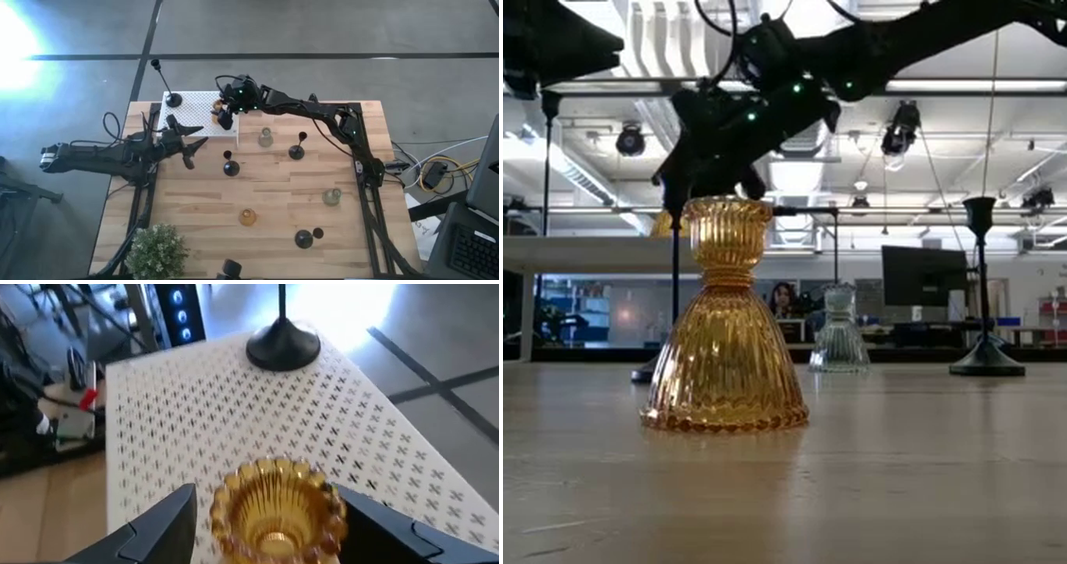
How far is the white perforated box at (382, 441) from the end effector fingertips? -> approx 0.131 m
